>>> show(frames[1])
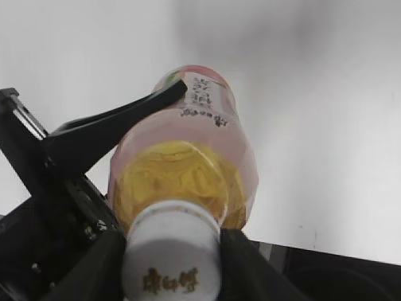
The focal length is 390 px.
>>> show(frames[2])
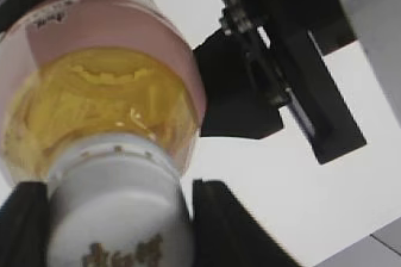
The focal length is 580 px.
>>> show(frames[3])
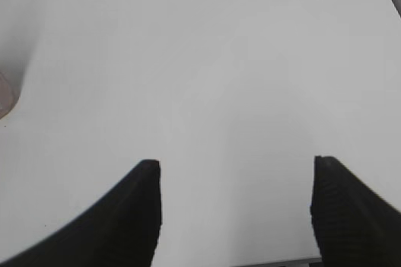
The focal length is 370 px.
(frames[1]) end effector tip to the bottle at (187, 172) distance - 2.9 cm
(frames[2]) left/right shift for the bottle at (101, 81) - Left: 0.4 cm
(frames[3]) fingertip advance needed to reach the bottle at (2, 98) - 27.5 cm
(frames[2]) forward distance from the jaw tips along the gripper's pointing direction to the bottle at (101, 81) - 2.2 cm
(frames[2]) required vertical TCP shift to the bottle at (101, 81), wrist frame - Up: 2.4 cm
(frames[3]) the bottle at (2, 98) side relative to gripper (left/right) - Left
